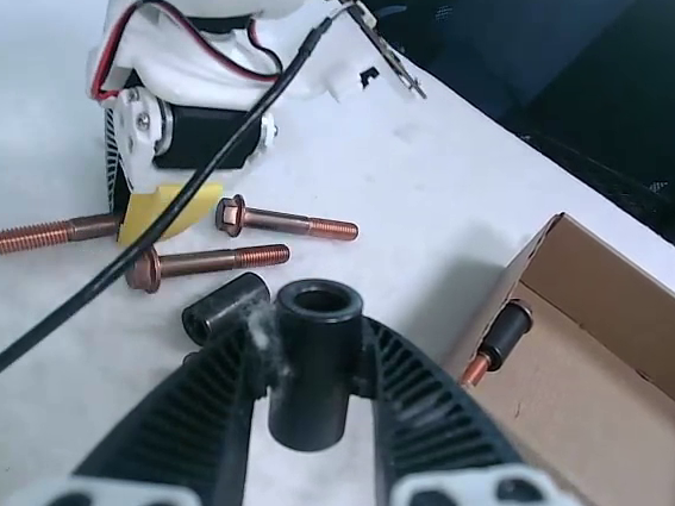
depth difference (the cardboard box located at (618,358) farther than the loose sleeve located at (226,308)) = 8.3 centimeters
the surface at (287,308) depth (from camera) = 11.3 centimeters
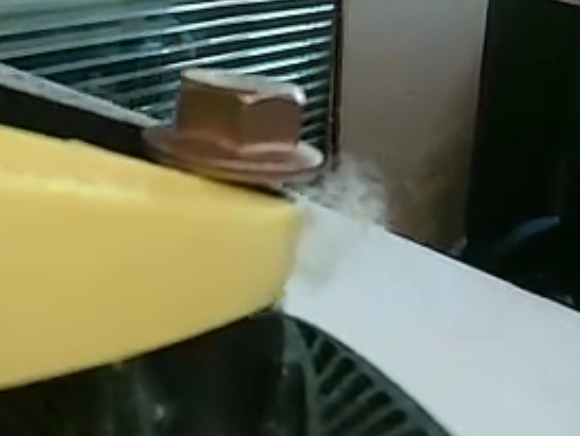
depth difference (the surface at (549,90) farther than the surface at (179,47)) = 52.1 centimeters
the surface at (544,171) depth (from camera) = 168.7 centimeters
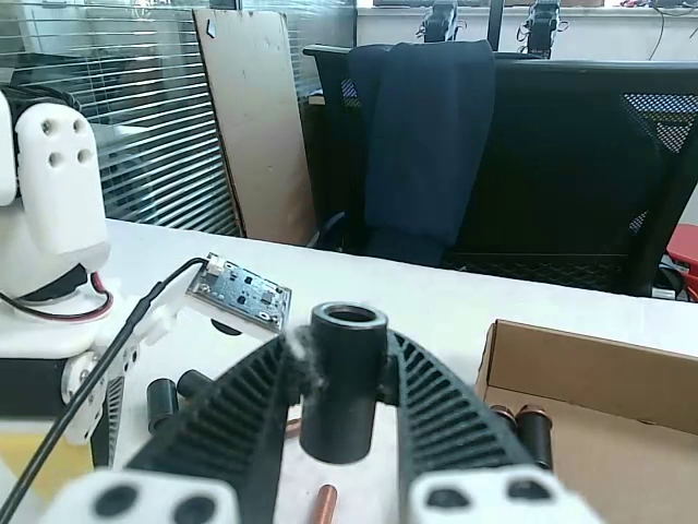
depth difference (the surface at (494,145) farther than the upright sleeve located at (341,411)) = 39.2 centimeters
the surface at (424,178) depth (from camera) = 48.1 centimeters
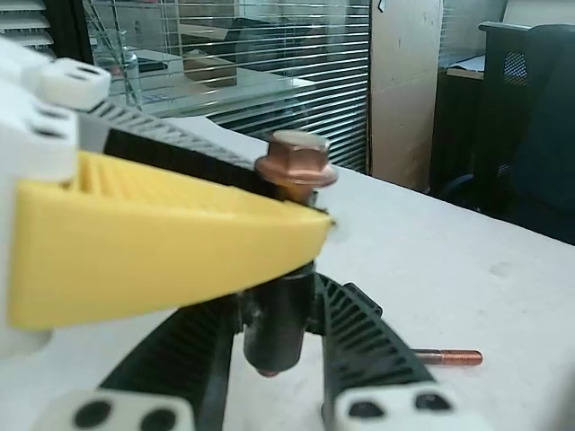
depth difference (the slatted blinds located at (269,64) farther than the surface at (234,311)) = 88.1 centimeters
the sleeve located at (279,327) depth (from camera) = 10.9 centimeters
